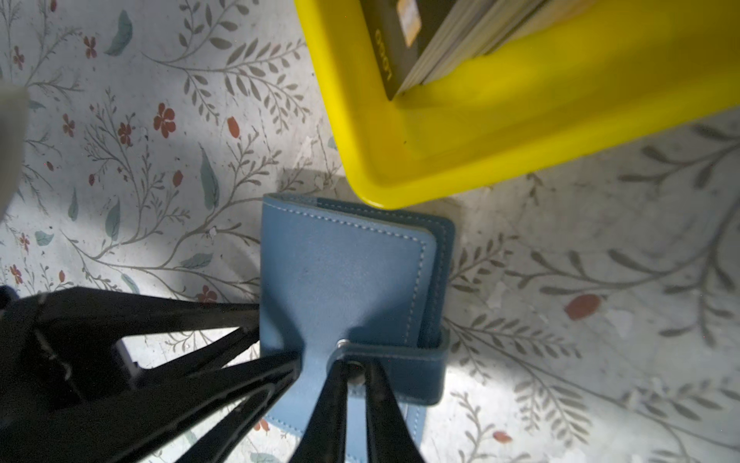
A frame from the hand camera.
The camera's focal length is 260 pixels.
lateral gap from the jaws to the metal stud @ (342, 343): Left by 0.7cm
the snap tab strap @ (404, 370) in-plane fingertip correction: Right by 1.5cm, up by 0.5cm
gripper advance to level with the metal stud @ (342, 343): 0.8cm
